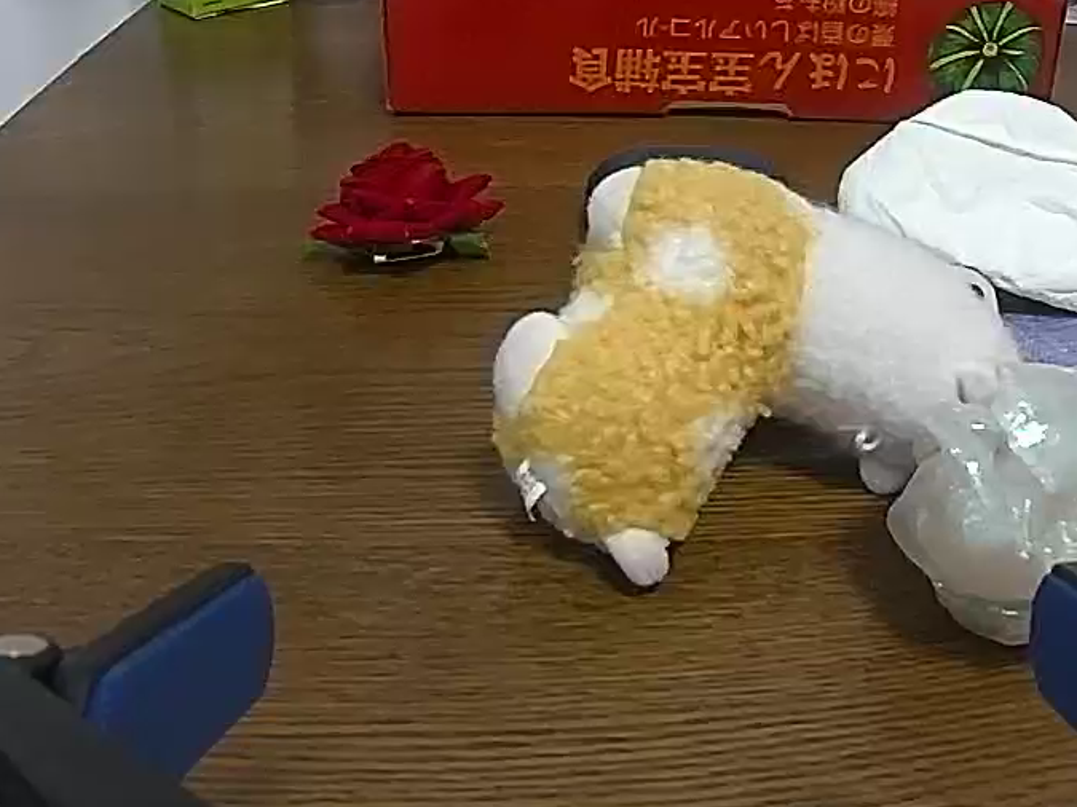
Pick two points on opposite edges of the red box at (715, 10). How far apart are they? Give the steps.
Actual size ~ 32.0 cm
Endpoints: (383, 4), (1062, 17)
Size in pixels = sqrt((1062 - 383)**2 + (17 - 4)**2) = 679 px
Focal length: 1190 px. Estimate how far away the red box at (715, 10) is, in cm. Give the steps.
Depth = focal length * actual size / size in pixels = 1190 * 32.0 / 679 = 56.1 cm
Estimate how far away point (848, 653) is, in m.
0.25
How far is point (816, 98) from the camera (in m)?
0.56
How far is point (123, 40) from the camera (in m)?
0.68
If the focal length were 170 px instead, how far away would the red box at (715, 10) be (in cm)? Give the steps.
Depth = focal length * actual size / size in pixels = 170 * 32.0 / 679 = 8.0 cm
